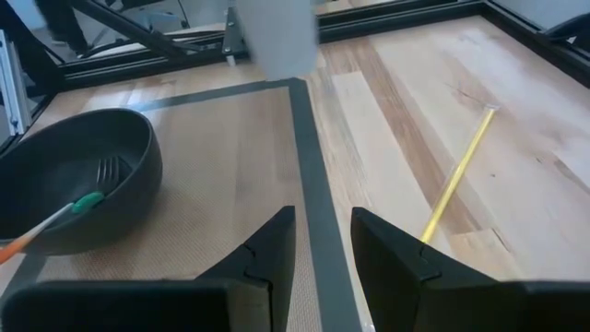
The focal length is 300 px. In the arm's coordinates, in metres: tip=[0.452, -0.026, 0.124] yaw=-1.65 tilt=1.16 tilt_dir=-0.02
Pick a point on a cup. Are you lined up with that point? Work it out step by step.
Cup: at (276, 33)
Going straight down, the gripper lands: below the image
Offset right in the image ~ -0.031 m
Offset up in the image ~ 0.210 m
Image right, in the arm's axes = (cos(yaw), sin(yaw)) = (cos(-1.65), sin(-1.65)) = (-0.079, -0.997)
Image up, in the arm's axes = (-sin(yaw), cos(yaw)) = (0.997, -0.079)
Move = offset right * image right + offset up * image up = -0.031 * (-0.079, -0.997) + 0.210 * (0.997, -0.079) = (0.212, 0.014) m
Target = tip + move = (0.452, -0.026) + (0.212, 0.014) = (0.664, -0.012) m
Length of the move = sqrt(0.212**2 + 0.014**2) = 0.212 m
Lined up (within 0.02 m)? 0.212 >= 0.02, so no
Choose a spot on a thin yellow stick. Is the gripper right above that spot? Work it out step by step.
Thin yellow stick: at (457, 180)
Going straight down, the gripper lands: below the image
Offset right in the image ~ 0.122 m
Offset up in the image ~ 0.123 m
Image right, in the arm's axes = (cos(yaw), sin(yaw)) = (cos(-1.65), sin(-1.65)) = (-0.079, -0.997)
Image up, in the arm's axes = (-sin(yaw), cos(yaw)) = (0.997, -0.079)
Move = offset right * image right + offset up * image up = 0.122 * (-0.079, -0.997) + 0.123 * (0.997, -0.079) = (0.113, -0.131) m
Target = tip + move = (0.452, -0.026) + (0.113, -0.131) = (0.565, -0.157) m
Length of the move = sqrt(0.113**2 + (-0.131)**2) = 0.173 m
Lined up (within 0.02 m)? 0.173 >= 0.02, so no
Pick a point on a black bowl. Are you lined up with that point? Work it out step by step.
Black bowl: at (75, 175)
Going straight down, the gripper lands: below the image
Offset right in the image ~ -0.258 m
Offset up in the image ~ 0.148 m
Image right, in the arm's axes = (cos(yaw), sin(yaw)) = (cos(-1.65), sin(-1.65)) = (-0.079, -0.997)
Image up, in the arm's axes = (-sin(yaw), cos(yaw)) = (0.997, -0.079)
Move = offset right * image right + offset up * image up = -0.258 * (-0.079, -0.997) + 0.148 * (0.997, -0.079) = (0.168, 0.246) m
Target = tip + move = (0.452, -0.026) + (0.168, 0.246) = (0.620, 0.220) m
Length of the move = sqrt(0.168**2 + 0.246**2) = 0.298 m
Lined up (within 0.02 m)? 0.298 >= 0.02, so no
